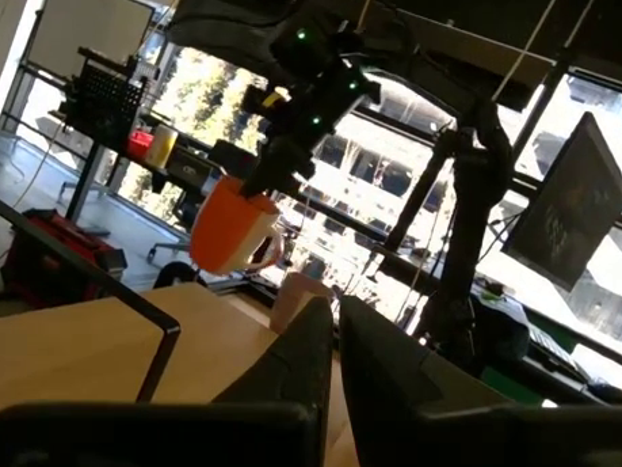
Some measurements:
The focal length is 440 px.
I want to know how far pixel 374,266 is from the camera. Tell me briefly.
Approximately 1.35 m.
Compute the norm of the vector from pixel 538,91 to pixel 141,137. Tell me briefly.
roughly 2.58 m
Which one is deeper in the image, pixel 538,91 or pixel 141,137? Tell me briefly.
Looks like pixel 538,91.
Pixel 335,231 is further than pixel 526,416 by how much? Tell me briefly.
3.40 m behind.
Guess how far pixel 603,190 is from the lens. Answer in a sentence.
It's about 1.22 m away.
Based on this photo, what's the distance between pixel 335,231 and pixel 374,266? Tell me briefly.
Roughly 2.08 m.
